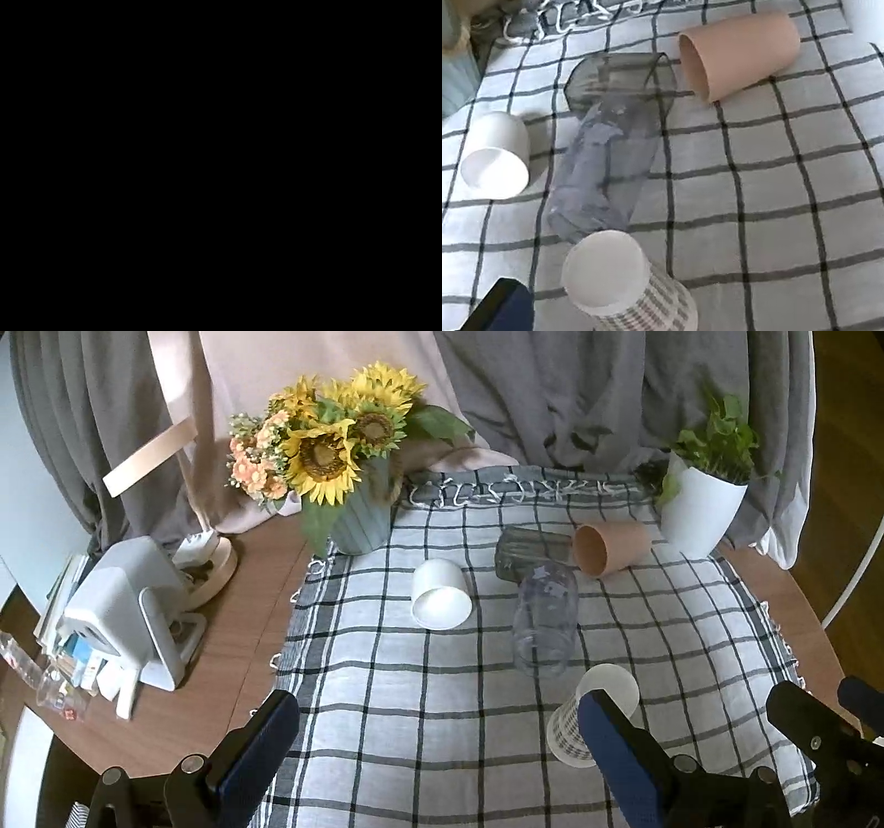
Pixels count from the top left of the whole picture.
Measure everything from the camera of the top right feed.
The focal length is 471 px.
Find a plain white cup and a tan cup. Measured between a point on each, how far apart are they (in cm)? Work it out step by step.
Plain white cup: pixel (496, 154), depth ~ 39.1 cm
Tan cup: pixel (739, 60), depth ~ 42.5 cm
Offset in the image plane ~ 23.5 cm
Depth offset = 42.5 - 39.1 = 3.4 cm
Straight-line distance = sqrt(offset in the image plane**2 + depth offset**2) = sqrt(23.5**2 + 3.4**2) = 23.7 cm
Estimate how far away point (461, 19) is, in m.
0.483
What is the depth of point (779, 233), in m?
0.357
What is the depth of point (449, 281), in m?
0.370
